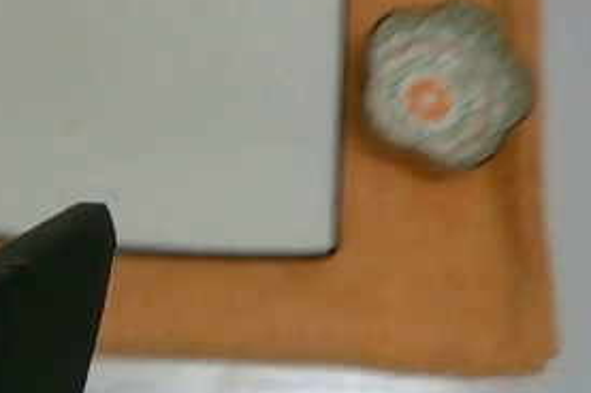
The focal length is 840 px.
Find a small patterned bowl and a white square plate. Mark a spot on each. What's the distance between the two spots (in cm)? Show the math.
Small patterned bowl: at (449, 86), depth ≈ 49.9 cm
White square plate: at (139, 52), depth ≈ 45.9 cm
Offset across the image ≈ 17.3 cm
Depth offset = 49.9 − 45.9 = 4.0 cm
Distance = √(offset across the image² + depth offset²) = √(17.3² + 4.0²) = 17.8 cm
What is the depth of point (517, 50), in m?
0.510
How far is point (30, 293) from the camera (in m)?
0.112
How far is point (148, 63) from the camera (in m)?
0.458
